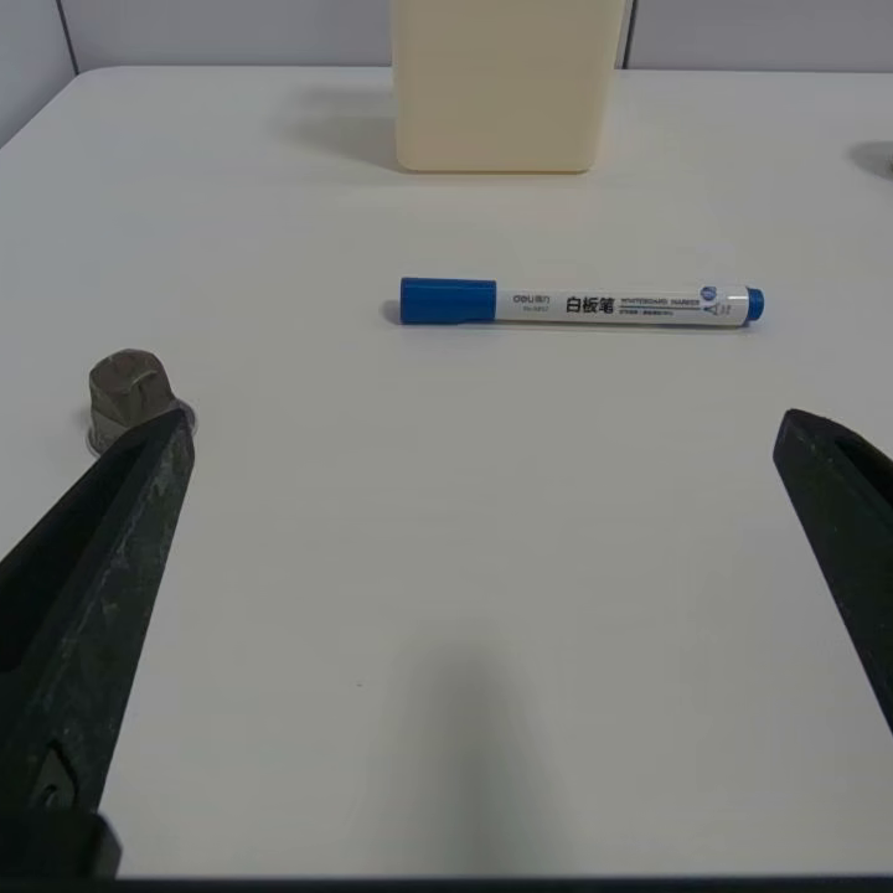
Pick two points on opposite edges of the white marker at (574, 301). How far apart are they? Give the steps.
Real size ≈ 14.4 cm
Endpoints: (401, 300), (763, 304)
Size in the image = √((763 − 401)² + (304 − 300)²) = 362 px
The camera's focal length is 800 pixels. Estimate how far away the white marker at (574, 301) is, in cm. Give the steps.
Distance = focal length × real size / size in the image = 800 × 14.4 / 362 = 31.8 cm
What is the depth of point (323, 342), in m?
0.313
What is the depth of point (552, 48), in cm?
38.8
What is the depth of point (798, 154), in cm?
46.3
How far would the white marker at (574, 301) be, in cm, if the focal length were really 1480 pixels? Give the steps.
Distance = focal length × real size / size in the image = 1480 × 14.4 / 362 = 58.9 cm
